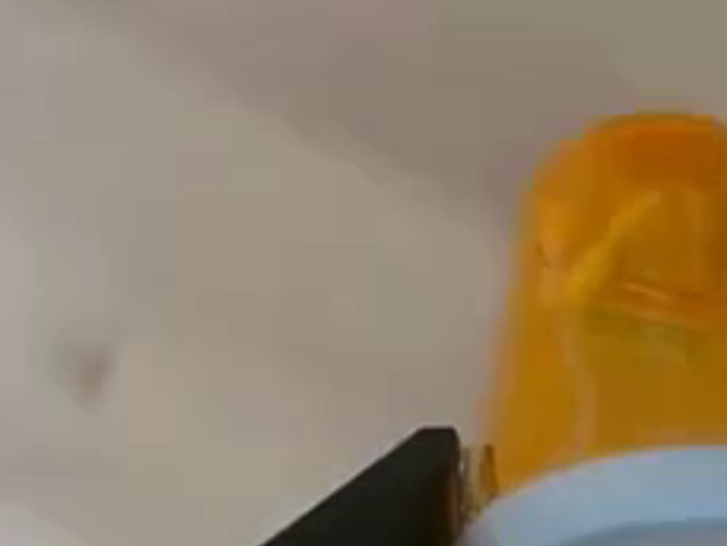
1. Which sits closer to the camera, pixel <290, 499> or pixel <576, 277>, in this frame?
pixel <576, 277>
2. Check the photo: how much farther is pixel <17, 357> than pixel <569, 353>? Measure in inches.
8.3
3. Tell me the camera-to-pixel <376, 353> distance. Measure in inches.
10.8
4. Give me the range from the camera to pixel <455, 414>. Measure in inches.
10.7
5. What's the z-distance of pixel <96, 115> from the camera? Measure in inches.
10.8
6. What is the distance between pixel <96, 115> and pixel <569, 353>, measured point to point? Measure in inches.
8.0
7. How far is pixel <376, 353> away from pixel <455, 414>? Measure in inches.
1.0
